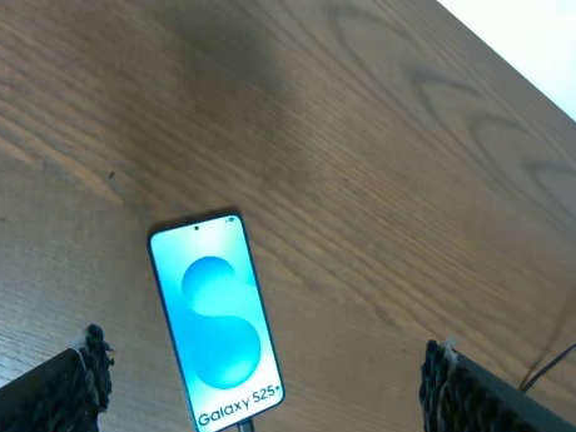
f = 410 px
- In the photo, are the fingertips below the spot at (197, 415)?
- no
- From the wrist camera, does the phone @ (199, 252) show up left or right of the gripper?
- left
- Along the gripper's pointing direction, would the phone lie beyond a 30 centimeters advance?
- no
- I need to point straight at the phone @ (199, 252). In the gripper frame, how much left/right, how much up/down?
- 5.1 centimeters left and 7.9 centimeters down
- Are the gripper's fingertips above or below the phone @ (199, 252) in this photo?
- below
